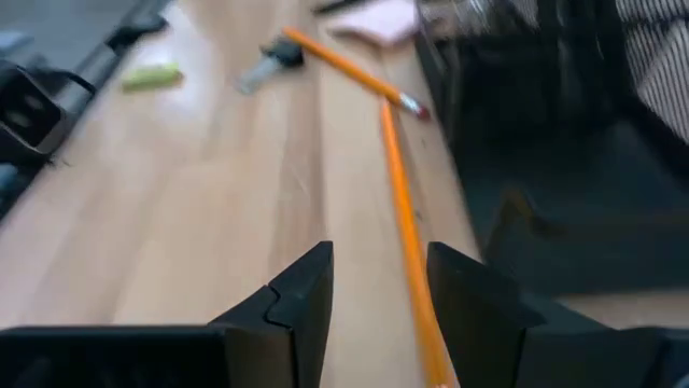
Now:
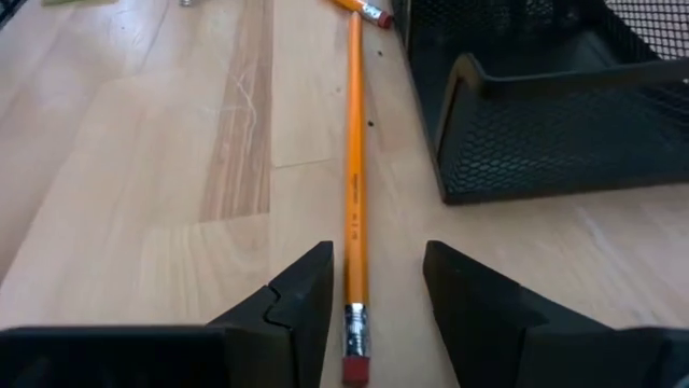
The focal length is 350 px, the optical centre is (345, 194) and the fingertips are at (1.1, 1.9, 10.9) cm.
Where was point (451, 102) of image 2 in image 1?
[502, 222]
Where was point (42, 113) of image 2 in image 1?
[122, 194]
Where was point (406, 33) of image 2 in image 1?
[450, 127]
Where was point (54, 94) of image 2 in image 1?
[132, 177]
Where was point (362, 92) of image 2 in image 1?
[409, 183]
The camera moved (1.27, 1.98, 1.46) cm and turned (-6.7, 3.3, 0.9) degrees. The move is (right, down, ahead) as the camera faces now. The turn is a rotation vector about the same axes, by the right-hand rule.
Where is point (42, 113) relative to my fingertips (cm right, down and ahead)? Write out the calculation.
Same point in image 1: (122, 194)
Lens distortion: small
Corrected for the turn = (122, 194) rotated by (6.7, -3.3, -0.9) degrees = (91, 156)
Parallax in x = 91 - 42 = 49 px
Pixels from centre = 91 - 345 = -254 px
Depth = (focal length × move right - pixels from centre × move ahead) / parallax = (350 × 1.27 - (-254) × 1.46) / 49 = (444.5 - (-370.84)) / 49 = 815.34 / 49 = 16.6 cm
Right of the camera ≈ -14.6 cm
Down from the camera ≈ -3.9 cm
From the fingertips = (right, down, depth) - fingertips = (-14.6, -3.9, 16.6) - (1.1, 1.9, 10.9) = (-15.7, -5.8, 5.7) cm
Would the fingertips close on that exact spot? no
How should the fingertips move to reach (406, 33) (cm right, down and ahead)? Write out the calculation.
Same point in image 1: (450, 127)
Lens distortion: small
Corrected for the turn = (450, 127) rotated by (6.7, -3.3, -0.9) degrees = (430, 83)
Parallax in y = 83 - 33 = 50 px
Pixels from centre = 83 - 194 = -111 px
Depth = (focal length × move down - pixels from centre × move ahead) / parallax = (350 × 1.98 - (-111) × 1.46) / 50 = (693 - (-162.06)) / 50 = 855.06 / 50 = 17.1 cm
Right of the camera = (x - centre x) × depth / focal length = (406 - 345) × 17.1 / 350 = 3.0 cm
Down from the camera = (y - centre y) × depth / focal length = (33 - 194) × 17.1 / 350 = -7.9 cm
From the fingertips = (right, down, depth) - fingertips = (3.0, -7.9, 17.1) - (1.1, 1.9, 10.9) = (1.9, -9.8, 6.2) cm
Would the fingertips close on that exact spot? no
